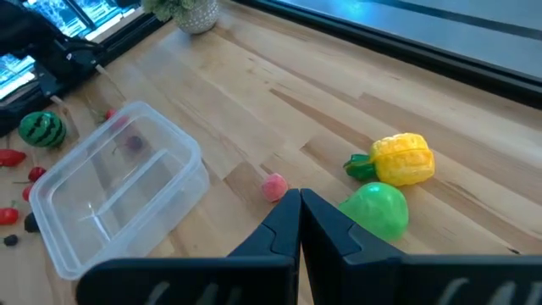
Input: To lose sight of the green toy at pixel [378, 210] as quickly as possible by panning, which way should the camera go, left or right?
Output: left
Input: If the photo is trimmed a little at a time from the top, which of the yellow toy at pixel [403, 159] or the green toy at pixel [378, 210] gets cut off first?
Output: the yellow toy
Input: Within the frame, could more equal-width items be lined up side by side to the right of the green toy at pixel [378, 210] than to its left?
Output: no
